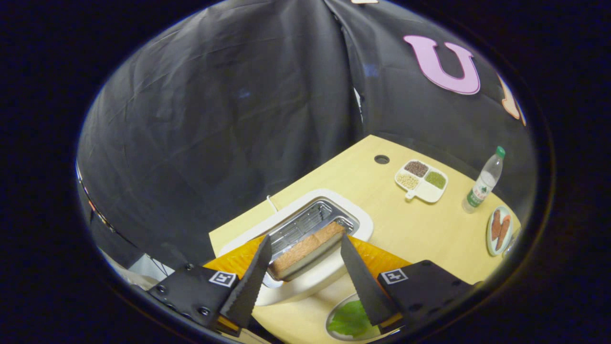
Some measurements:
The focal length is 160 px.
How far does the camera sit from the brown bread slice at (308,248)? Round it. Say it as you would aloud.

Twelve centimetres.

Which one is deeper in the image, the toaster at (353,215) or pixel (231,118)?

Pixel (231,118).

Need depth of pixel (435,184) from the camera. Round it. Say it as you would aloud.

Thirty-five centimetres.

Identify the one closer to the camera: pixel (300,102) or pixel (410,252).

Pixel (410,252).

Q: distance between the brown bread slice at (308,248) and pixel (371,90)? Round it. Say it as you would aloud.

Seventy-five centimetres.

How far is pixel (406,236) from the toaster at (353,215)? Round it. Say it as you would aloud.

Twenty-three centimetres.

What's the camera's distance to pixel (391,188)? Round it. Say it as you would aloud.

Forty-one centimetres.

